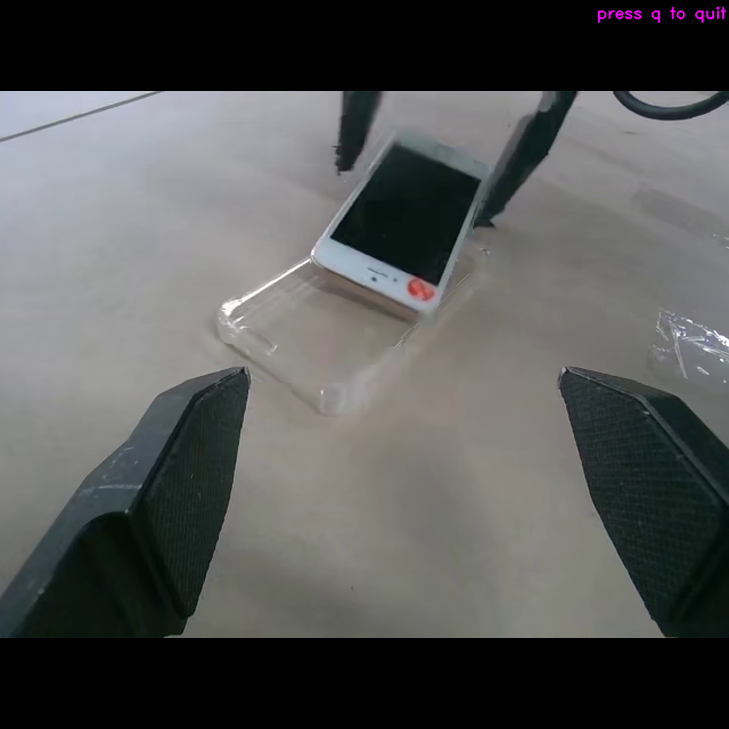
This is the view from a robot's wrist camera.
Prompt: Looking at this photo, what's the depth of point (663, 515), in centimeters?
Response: 6.6

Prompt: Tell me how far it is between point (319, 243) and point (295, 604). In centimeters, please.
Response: 13.2

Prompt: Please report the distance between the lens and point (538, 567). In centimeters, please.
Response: 11.7

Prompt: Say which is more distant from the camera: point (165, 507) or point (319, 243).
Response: point (319, 243)

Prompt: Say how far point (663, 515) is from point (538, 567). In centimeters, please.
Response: 6.0

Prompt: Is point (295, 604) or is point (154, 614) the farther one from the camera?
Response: point (295, 604)

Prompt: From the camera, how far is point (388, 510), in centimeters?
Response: 12.3

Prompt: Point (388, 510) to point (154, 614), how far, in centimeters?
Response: 7.1

